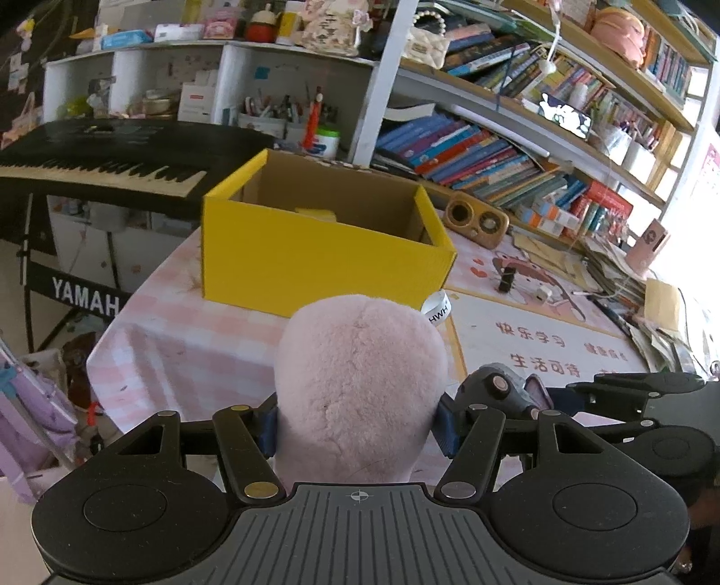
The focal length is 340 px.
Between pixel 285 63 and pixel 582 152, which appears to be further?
pixel 285 63

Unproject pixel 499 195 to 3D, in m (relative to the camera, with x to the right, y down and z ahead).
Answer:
(0.382, -0.320, 0.840)

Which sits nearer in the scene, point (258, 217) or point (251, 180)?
point (258, 217)

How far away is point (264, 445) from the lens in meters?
0.095

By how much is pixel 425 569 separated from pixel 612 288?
0.915 m

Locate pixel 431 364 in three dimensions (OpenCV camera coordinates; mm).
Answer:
(24, 19, 115)

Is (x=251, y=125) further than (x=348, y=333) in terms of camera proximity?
Yes

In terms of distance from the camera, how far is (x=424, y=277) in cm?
31.4

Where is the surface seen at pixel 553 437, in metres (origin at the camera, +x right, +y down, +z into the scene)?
(0.050, 0.033, 0.072)

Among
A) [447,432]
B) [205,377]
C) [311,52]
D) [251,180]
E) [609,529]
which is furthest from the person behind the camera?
[311,52]

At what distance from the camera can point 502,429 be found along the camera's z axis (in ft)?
0.274

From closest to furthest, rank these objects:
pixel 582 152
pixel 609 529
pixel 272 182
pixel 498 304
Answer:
pixel 609 529, pixel 272 182, pixel 498 304, pixel 582 152

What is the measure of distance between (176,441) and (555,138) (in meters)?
1.042

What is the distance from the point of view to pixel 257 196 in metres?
0.458

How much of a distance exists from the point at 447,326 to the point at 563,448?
34.1 cm

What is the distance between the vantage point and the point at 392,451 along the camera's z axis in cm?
10.4

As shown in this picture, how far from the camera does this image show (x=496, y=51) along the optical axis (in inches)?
22.74

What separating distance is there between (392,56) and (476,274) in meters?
0.506

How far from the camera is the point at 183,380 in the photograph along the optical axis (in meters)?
0.319

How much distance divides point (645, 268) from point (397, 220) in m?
0.753

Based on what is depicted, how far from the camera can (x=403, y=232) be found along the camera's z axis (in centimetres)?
50.4

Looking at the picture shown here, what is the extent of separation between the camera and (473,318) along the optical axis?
444mm

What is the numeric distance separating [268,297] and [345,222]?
0.217 m
